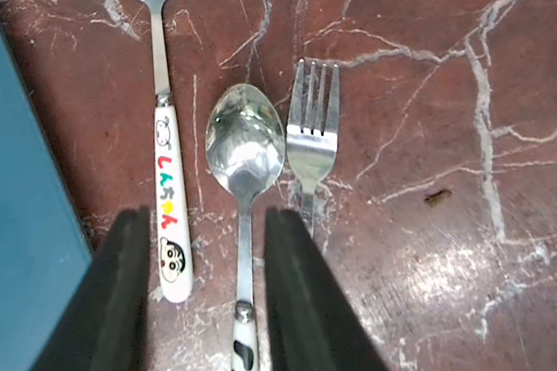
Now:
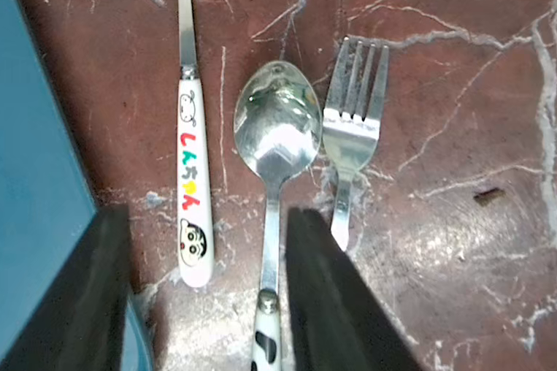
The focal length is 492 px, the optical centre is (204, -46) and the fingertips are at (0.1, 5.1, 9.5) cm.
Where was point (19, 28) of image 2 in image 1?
[7, 68]
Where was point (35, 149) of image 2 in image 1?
[24, 181]
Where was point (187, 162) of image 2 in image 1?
[165, 183]
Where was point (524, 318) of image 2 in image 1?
[477, 310]
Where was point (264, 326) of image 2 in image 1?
[242, 335]
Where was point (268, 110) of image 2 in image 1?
[235, 130]
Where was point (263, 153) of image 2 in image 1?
[234, 170]
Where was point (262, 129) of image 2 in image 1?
[231, 148]
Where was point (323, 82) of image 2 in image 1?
[285, 102]
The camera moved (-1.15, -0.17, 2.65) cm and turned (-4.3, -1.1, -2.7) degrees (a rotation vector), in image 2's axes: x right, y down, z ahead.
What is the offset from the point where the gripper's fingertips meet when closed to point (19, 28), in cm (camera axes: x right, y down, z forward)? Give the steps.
In image 1: (7, 68)
Lens distortion: small
With the camera's turn undone = (7, 68) rotated by (4.3, 1.1, 2.7) degrees = (16, 20)
Parallax in y = 20 − 28 = -8 px, too small to triangulate
Estimated depth ≈ 24.0 cm
Right of the camera ≈ -9.0 cm
Down from the camera ≈ 3.3 cm
From the fingertips = (right, down, depth) − fingertips = (-9.0, 3.3, 24.0) − (0.1, 5.1, 9.5) = (-9.1, -1.8, 14.5) cm
Between the fingers? no
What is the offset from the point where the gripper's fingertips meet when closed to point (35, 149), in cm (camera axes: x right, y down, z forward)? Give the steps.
In image 1: (24, 181)
Lens distortion: small, but non-square pixels can throw off triangulation
Estimated depth ≈ 23.3 cm
Right of the camera ≈ -8.0 cm
Down from the camera ≈ 8.6 cm
From the fingertips = (right, down, depth) − fingertips = (-8.0, 8.6, 23.3) − (0.1, 5.1, 9.5) = (-8.1, 3.5, 13.8) cm
Between the fingers? no
